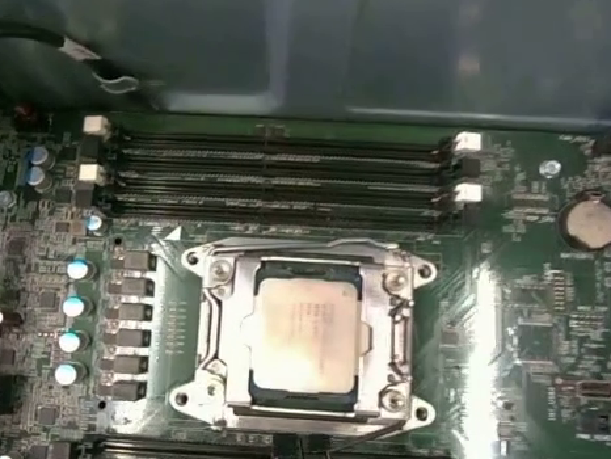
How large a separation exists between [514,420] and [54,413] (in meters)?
0.181

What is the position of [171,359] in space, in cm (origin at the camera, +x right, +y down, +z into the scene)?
(-5.4, 5.2, 20.2)

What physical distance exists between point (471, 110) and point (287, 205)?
8.4cm

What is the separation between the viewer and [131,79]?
0.200 m

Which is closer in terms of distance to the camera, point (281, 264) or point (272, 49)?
point (272, 49)

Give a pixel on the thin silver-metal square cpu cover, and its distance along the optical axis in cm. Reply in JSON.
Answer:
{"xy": [219, 332], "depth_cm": 20.1}

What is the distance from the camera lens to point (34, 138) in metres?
0.219

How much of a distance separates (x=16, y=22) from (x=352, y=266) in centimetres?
14.7

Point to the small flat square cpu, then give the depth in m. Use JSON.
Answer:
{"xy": [306, 340], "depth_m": 0.199}

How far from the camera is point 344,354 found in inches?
7.84

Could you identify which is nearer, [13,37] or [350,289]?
[13,37]

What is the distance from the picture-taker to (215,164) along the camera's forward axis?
0.217 metres

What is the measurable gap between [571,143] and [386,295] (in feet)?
0.343

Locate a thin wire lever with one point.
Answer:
(404, 332)

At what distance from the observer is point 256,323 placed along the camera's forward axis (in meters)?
0.201

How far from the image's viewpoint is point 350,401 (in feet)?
0.652

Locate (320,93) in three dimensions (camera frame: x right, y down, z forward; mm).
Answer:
(6, -53, 208)

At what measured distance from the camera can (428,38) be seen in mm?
170

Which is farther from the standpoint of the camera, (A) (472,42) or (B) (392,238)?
(B) (392,238)

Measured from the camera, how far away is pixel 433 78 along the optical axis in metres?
0.195
